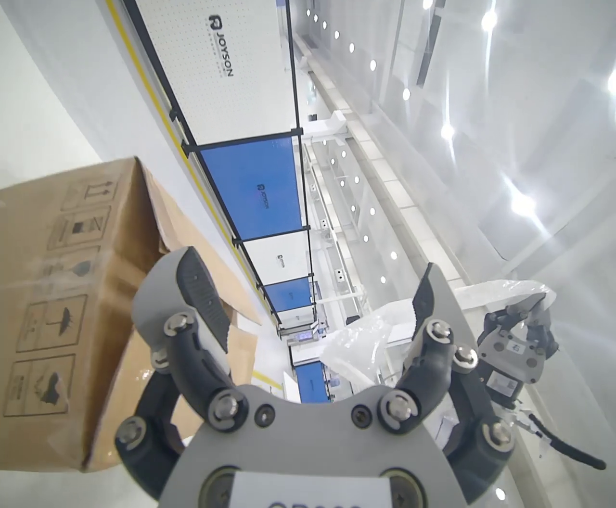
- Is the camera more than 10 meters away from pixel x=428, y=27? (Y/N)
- N.
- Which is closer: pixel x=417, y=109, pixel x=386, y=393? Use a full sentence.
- Between pixel x=417, y=109 and pixel x=386, y=393, the one closer to the camera is pixel x=386, y=393.
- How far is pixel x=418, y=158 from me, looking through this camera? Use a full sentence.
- The z-distance from the camera to pixel x=418, y=158 is 5.45 meters.
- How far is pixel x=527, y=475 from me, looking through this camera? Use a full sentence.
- Seen from the camera, pixel x=527, y=475 lies at a depth of 3.59 meters.
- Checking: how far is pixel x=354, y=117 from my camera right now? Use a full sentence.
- Pixel x=354, y=117 has a depth from the camera of 6.63 meters.
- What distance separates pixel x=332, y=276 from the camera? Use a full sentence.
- Along the camera's viewing axis, pixel x=332, y=276 is 6.58 meters out.
